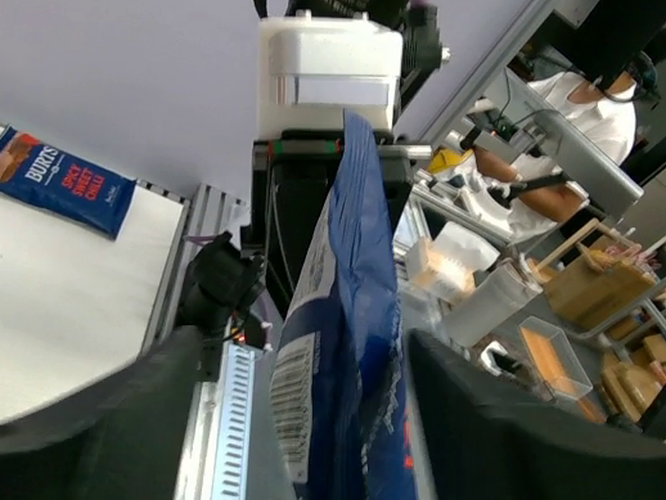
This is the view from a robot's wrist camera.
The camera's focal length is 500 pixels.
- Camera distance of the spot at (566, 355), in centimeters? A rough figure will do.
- It's about 213cm away.
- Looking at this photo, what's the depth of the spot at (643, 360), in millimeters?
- That's 3463mm.
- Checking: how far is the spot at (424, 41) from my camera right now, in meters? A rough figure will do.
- 0.17m or so.
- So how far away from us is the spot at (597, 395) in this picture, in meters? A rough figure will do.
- Maybe 3.09m.
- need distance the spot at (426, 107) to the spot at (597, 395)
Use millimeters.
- About 2909mm, straight-line.
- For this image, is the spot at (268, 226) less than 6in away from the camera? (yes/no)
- No
